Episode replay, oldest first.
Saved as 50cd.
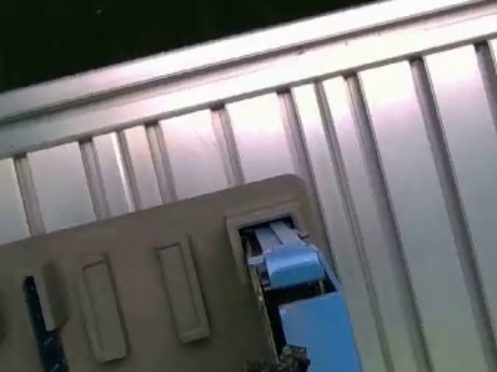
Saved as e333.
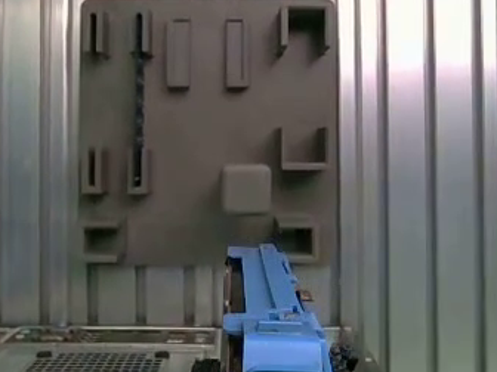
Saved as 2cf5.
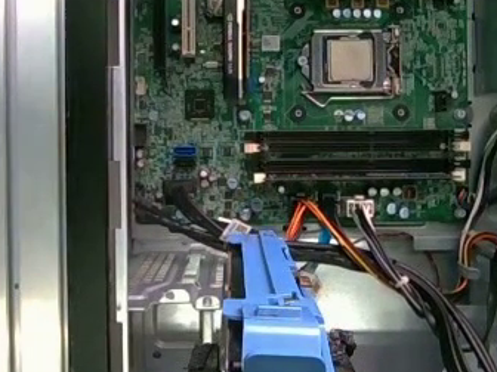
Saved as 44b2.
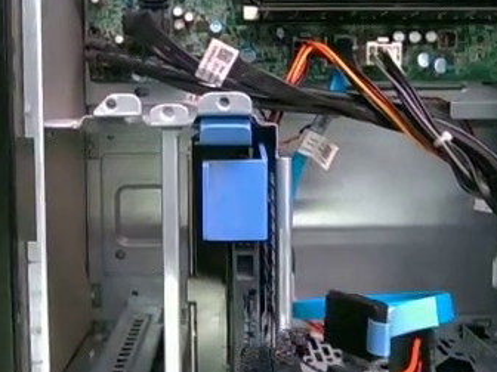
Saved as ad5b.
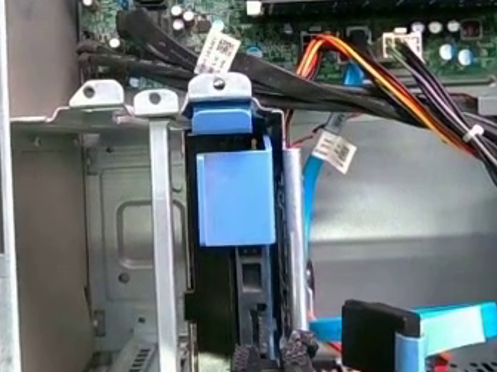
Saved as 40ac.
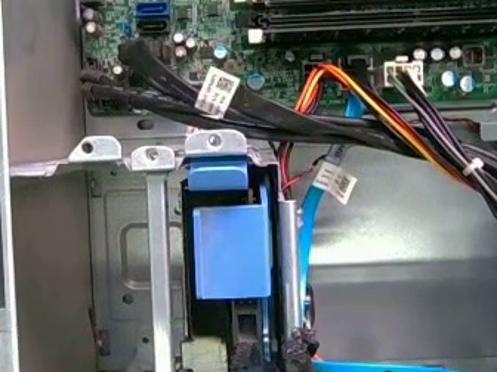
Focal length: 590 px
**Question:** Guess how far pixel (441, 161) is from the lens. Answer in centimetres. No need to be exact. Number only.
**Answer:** 25

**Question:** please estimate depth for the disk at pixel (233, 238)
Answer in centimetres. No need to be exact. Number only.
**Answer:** 17

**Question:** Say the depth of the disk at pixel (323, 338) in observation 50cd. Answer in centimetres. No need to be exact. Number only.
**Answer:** 19

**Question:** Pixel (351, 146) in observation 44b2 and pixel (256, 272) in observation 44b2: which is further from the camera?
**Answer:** pixel (351, 146) in observation 44b2

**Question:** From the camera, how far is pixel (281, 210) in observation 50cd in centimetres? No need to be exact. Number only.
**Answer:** 31

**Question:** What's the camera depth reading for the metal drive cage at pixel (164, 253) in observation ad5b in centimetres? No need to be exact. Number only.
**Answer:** 17

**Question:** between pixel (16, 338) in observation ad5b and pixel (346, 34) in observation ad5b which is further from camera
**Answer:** pixel (346, 34) in observation ad5b

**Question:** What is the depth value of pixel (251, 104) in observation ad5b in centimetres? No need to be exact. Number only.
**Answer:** 16

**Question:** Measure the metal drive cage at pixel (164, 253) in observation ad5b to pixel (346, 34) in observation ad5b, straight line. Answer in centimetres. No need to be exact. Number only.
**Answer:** 16

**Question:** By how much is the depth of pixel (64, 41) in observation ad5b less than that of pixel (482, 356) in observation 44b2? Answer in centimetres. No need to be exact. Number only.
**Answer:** 5

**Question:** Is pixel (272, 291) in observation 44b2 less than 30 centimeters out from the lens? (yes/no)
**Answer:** Yes

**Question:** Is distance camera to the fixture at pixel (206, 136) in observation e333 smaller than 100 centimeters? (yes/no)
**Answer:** Yes

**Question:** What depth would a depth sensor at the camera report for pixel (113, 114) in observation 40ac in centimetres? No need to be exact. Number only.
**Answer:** 31

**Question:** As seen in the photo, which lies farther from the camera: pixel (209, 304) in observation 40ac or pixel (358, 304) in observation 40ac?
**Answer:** pixel (358, 304) in observation 40ac

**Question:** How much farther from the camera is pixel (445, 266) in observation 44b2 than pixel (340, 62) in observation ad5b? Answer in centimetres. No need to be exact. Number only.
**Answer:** 7

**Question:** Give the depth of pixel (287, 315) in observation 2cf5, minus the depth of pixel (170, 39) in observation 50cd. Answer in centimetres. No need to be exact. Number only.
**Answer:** -97

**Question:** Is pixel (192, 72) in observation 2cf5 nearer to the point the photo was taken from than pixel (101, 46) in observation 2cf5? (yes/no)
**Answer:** No

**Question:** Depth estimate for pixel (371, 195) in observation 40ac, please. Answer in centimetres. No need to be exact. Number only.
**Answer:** 32

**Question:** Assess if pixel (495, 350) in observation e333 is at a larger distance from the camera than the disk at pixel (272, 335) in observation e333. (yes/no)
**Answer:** Yes

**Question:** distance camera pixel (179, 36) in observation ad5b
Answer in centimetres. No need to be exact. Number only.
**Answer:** 30

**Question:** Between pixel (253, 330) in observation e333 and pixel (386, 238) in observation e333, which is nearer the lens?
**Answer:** pixel (253, 330) in observation e333

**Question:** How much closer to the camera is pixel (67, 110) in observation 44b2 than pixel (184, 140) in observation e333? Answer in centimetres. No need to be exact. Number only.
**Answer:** 18

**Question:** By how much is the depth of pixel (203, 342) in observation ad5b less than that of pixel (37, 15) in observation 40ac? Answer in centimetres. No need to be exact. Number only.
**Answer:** 6

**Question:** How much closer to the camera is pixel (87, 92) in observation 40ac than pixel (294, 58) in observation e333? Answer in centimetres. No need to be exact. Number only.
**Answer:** 20

